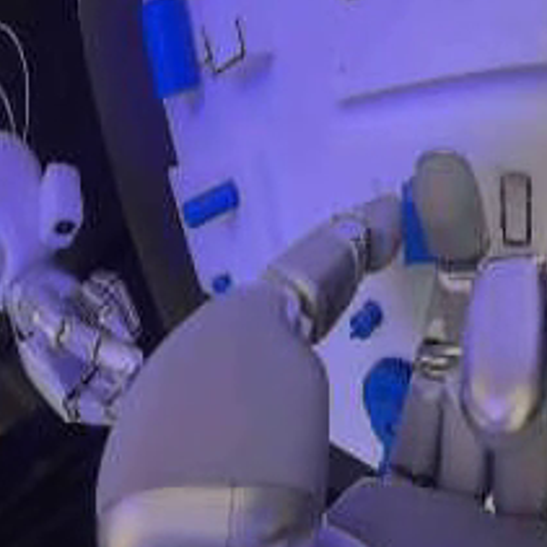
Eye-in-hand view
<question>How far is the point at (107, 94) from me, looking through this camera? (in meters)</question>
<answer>0.472</answer>
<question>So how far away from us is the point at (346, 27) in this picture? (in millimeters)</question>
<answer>139</answer>
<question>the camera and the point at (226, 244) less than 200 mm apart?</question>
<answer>no</answer>
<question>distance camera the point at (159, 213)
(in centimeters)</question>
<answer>42.5</answer>
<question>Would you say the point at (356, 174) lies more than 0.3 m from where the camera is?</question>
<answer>no</answer>
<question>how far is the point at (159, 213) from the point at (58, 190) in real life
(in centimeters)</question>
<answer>15.7</answer>
